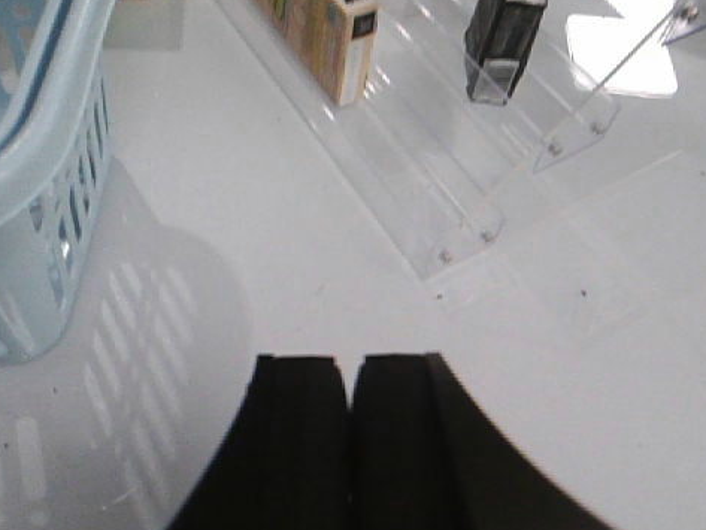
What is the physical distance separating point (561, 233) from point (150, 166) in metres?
0.265

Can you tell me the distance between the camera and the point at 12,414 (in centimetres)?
37.6

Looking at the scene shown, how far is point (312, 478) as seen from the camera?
0.282 ft

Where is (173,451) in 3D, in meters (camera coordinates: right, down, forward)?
(-0.090, 0.093, 0.376)

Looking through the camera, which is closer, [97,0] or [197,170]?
[97,0]

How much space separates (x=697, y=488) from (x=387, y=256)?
205mm

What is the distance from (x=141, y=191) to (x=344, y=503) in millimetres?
395

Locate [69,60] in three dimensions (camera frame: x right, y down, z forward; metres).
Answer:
(-0.100, -0.072, 0.254)

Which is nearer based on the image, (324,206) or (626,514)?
(626,514)

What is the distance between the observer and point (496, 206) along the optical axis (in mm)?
475

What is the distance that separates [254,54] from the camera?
1.712 ft

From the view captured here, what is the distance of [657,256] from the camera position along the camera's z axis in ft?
1.544

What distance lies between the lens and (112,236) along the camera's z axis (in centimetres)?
43.3

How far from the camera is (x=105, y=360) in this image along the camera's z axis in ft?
1.297

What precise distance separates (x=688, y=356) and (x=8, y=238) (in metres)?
0.367

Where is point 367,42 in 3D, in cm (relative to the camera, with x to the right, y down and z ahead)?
(0.9, -14.0, 45.7)

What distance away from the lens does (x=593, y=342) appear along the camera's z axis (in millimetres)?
434

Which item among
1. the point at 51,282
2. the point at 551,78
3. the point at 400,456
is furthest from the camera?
the point at 551,78

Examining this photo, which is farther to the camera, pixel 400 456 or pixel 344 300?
pixel 344 300

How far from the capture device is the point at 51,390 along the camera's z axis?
38.4 centimetres

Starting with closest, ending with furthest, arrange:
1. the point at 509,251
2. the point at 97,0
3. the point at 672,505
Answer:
the point at 97,0 < the point at 672,505 < the point at 509,251

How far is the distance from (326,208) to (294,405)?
1.194ft

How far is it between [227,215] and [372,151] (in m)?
0.108
